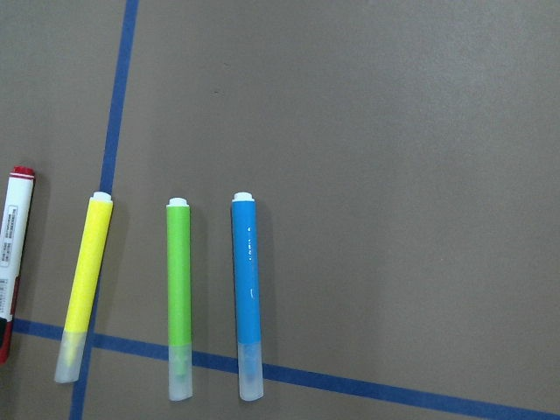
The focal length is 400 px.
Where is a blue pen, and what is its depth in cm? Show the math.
Pixel: (243, 210)
Edge pixels: (242, 192), (252, 400)
Span in the image = sqrt((252 - 242)^2 + (400 - 192)^2) = 208 px
Real span: about 13.4 cm
Depth = focal length * real span / span in the image = 400 * 13.4 / 208 = 25.8 cm
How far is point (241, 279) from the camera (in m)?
0.262
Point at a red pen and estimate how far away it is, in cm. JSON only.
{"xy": [22, 177], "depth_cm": 29.0}
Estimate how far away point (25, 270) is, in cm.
29.8
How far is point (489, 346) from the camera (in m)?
0.247
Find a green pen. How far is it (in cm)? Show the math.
Pixel: (178, 207)
Edge pixels: (177, 198), (180, 400)
Span in the image = sqrt((180 - 177)^2 + (400 - 198)^2) = 202 px
Real span: about 13.4 cm
Depth = focal length * real span / span in the image = 400 * 13.4 / 202 = 26.5 cm
